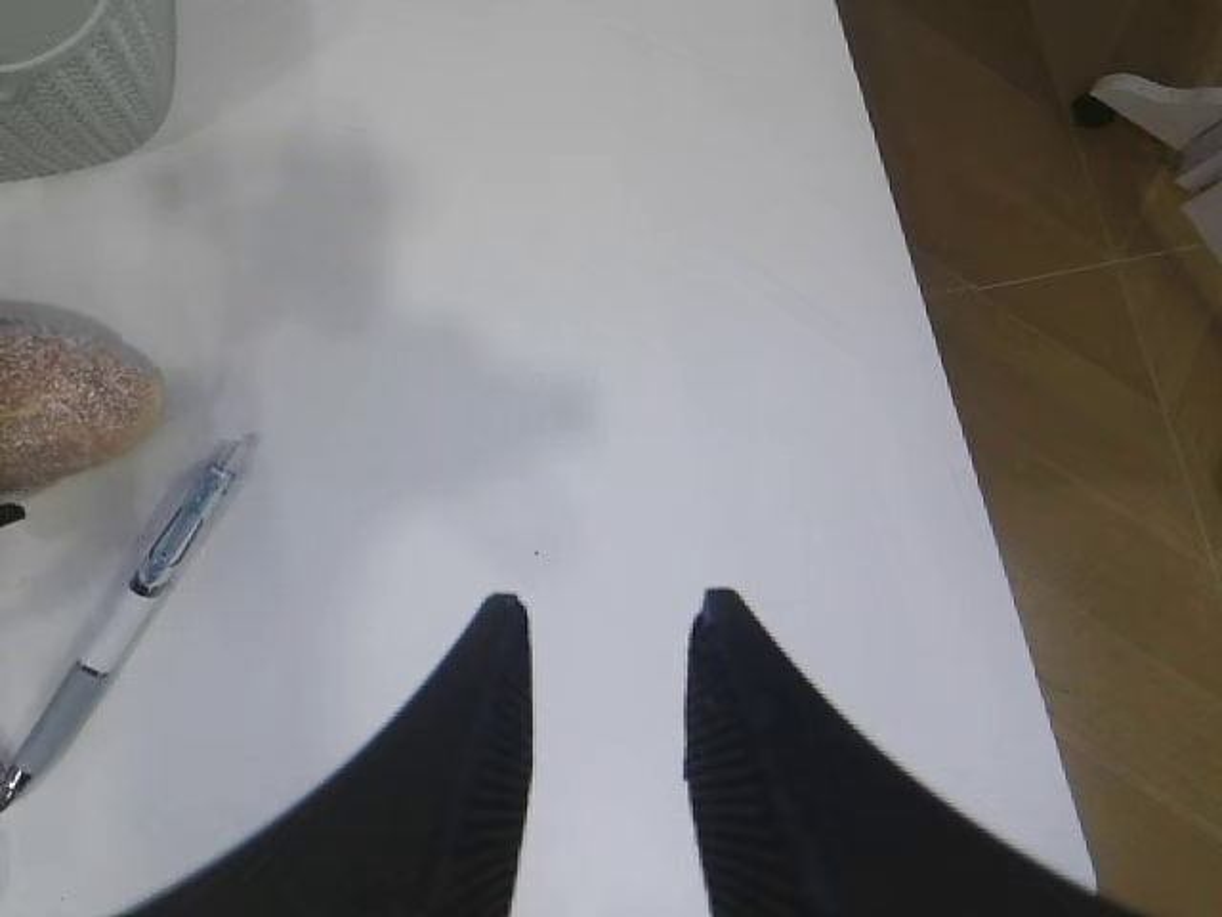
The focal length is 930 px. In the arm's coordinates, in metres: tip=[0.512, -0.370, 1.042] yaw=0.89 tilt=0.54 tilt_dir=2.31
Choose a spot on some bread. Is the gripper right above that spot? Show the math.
Bread: pixel (83, 396)
Going straight down, the gripper lands at: (535, 552)
Gap right in the image ≈ -0.156 m
Gap up in the image ≈ 0.056 m
Image right, in the arm's axes = (cos(yaw), sin(yaw)) = (cos(0.89), sin(0.89)) = (0.629, 0.777)
Image up, in the arm's axes = (-sin(yaw), cos(yaw)) = (-0.777, 0.629)
Move = gap right * image right + gap up * image up = -0.156 * (0.629, 0.777) + 0.056 * (-0.777, 0.629) = (-0.142, -0.086) m
New position = tip + move = (0.512, -0.370) + (-0.142, -0.086) = (0.370, -0.456) m
Distance to move = sqrt((-0.142)^2 + (-0.086)^2) = 0.166 m
Lined up (within 0.02 m)? 0.166 >= 0.02, so no
